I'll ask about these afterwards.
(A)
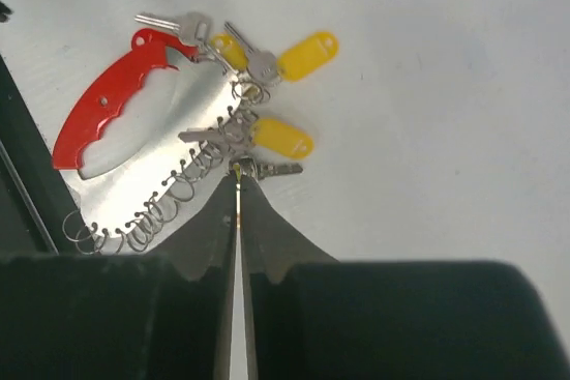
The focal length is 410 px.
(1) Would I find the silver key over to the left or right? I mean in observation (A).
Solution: Left.
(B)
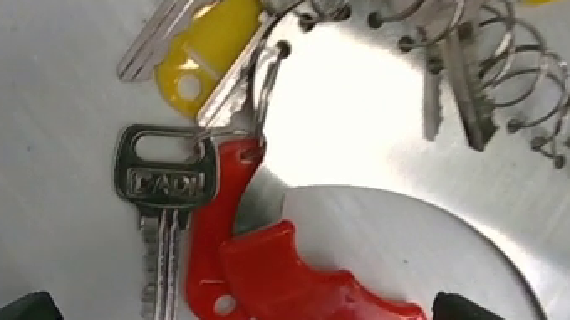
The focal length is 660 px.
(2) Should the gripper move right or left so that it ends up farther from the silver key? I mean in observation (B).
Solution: Right.
